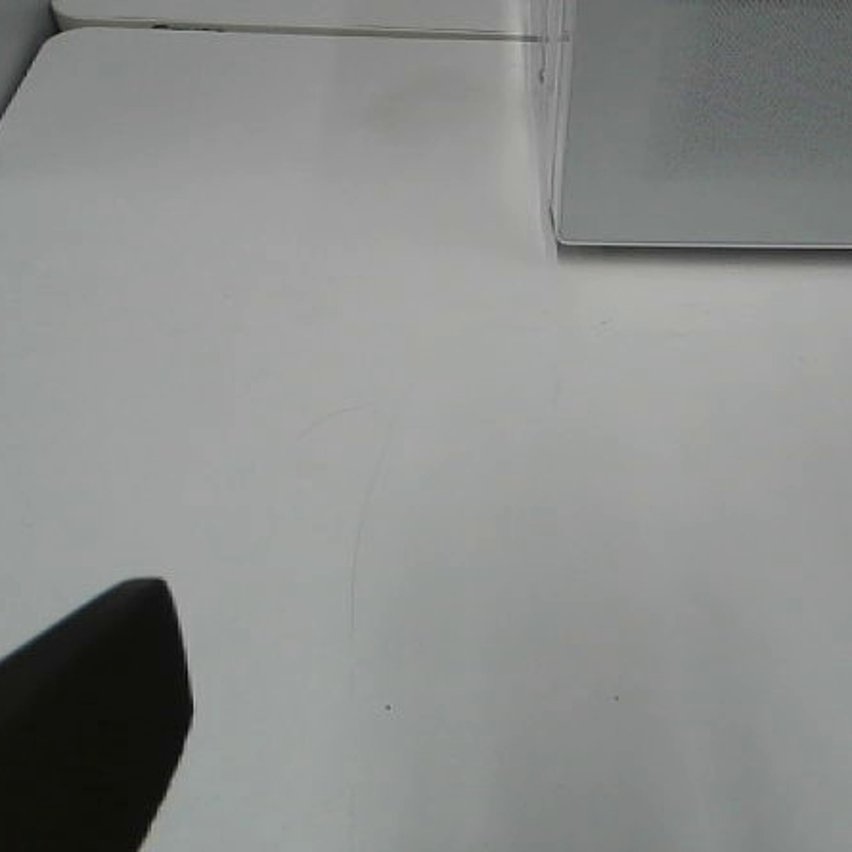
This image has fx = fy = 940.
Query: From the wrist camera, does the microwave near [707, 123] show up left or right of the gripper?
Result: right
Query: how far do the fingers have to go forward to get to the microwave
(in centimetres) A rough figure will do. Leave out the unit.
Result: 40
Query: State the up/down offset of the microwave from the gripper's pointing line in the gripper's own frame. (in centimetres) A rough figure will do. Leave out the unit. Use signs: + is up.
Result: +4
